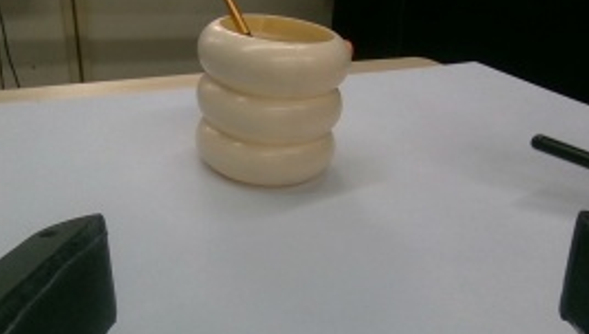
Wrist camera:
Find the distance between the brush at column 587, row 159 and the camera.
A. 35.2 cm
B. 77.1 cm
A. 35.2 cm
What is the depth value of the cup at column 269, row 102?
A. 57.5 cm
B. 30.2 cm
B. 30.2 cm
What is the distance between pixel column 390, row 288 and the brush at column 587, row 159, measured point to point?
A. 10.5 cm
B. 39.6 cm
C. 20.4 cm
C. 20.4 cm
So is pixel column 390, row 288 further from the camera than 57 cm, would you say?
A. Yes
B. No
B. No
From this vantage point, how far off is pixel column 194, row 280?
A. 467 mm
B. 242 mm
B. 242 mm
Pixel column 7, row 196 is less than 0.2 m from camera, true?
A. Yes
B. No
B. No
